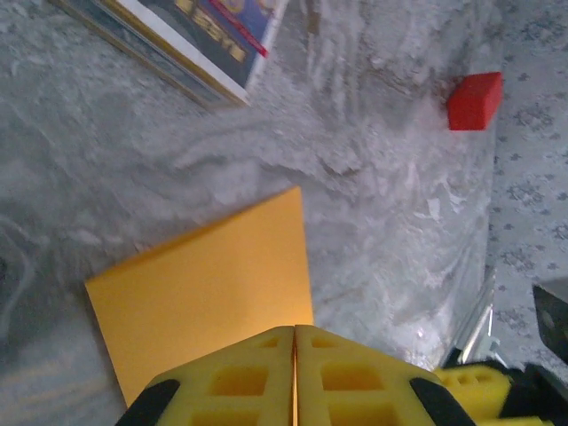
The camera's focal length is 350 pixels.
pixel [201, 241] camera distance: 12.6 centimetres.
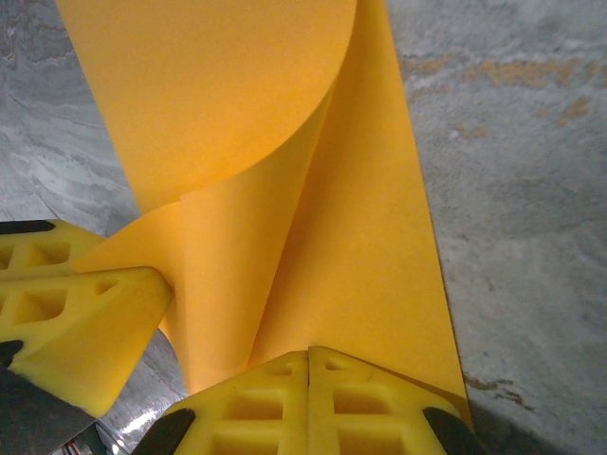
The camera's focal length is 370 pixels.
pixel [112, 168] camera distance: 13.3 centimetres.
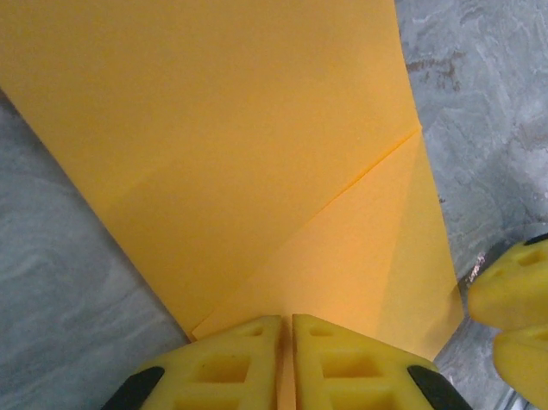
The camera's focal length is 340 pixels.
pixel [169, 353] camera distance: 6.9 centimetres.
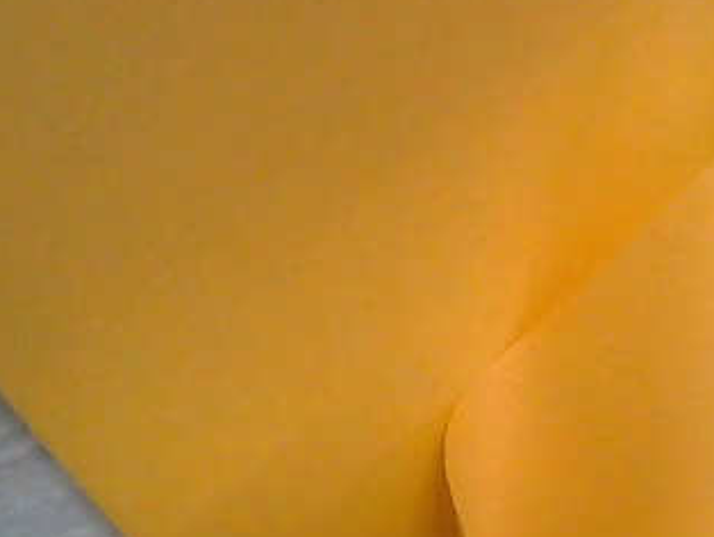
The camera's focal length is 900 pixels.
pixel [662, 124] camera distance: 10.6 centimetres.
